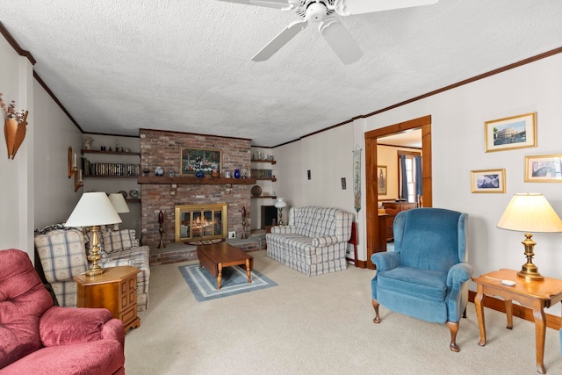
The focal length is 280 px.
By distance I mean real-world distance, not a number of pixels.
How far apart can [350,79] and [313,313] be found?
2.60 meters

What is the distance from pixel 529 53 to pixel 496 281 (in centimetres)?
213

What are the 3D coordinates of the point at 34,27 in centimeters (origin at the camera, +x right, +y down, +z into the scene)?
(-186, -121, 209)

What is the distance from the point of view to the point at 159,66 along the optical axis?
2.72 metres

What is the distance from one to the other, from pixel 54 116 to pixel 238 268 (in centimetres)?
336

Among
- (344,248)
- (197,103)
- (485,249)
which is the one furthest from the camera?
(344,248)

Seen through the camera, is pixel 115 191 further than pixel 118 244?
Yes

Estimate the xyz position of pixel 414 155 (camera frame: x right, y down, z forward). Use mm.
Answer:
(3755, -886, 7762)

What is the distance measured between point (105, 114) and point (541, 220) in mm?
5530

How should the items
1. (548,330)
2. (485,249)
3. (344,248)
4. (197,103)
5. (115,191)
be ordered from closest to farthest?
(548,330), (485,249), (197,103), (344,248), (115,191)

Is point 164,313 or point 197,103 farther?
point 197,103

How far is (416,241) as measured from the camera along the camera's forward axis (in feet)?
9.71

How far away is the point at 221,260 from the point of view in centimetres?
375

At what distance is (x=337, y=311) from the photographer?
118 inches

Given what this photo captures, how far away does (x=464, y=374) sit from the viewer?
1952 millimetres

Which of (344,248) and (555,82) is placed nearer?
(555,82)

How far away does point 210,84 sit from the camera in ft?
10.6

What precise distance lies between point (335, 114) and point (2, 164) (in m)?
4.01

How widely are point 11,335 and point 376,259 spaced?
2749 mm

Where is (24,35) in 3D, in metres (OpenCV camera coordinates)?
(-2.03, -1.20, 2.19)

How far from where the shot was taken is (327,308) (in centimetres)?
308

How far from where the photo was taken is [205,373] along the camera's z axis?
199 centimetres

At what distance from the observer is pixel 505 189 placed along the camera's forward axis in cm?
290
